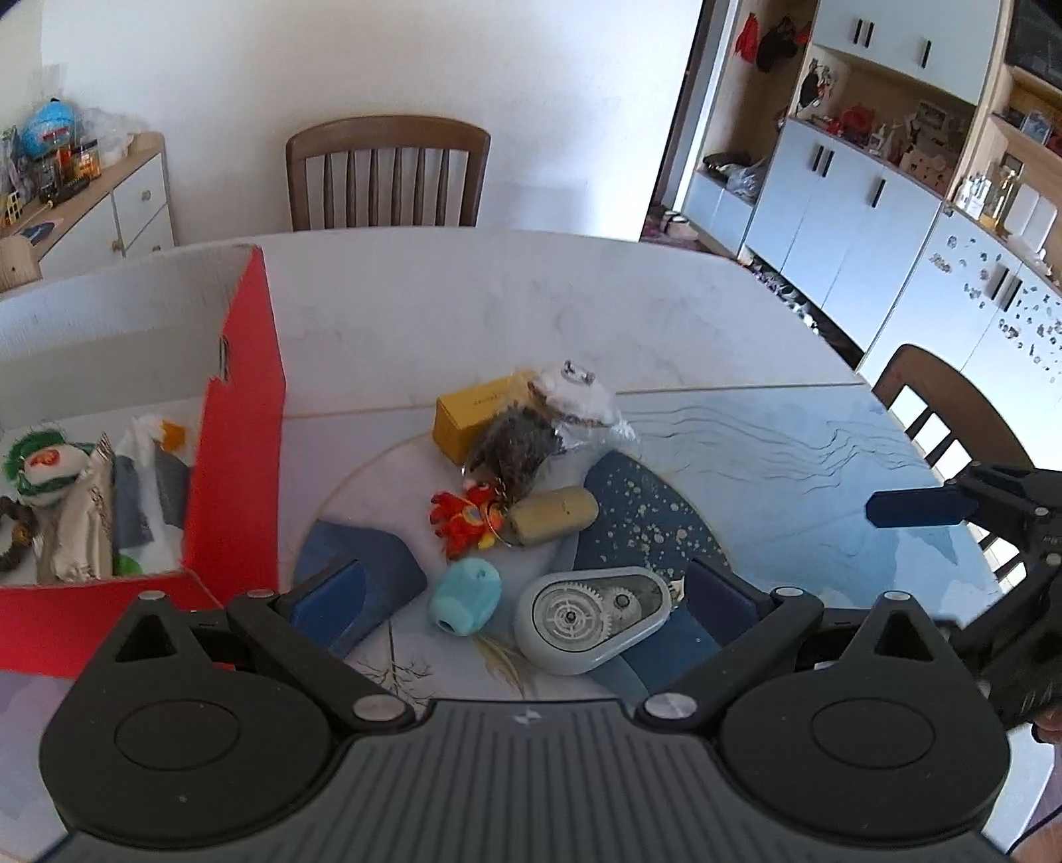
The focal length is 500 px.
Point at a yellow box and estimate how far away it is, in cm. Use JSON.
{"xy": [474, 413], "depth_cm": 28.8}
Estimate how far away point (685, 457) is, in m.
0.339
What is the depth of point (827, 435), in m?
0.389
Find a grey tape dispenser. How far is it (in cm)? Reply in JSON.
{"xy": [592, 617], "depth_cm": 22.9}
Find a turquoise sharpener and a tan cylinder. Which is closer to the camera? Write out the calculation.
Turquoise sharpener: at (464, 598), depth: about 22.0 cm
Tan cylinder: at (555, 508), depth: about 26.7 cm
Depths: 22.0 < 26.7
Closer to the camera: turquoise sharpener
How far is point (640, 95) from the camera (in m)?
1.056
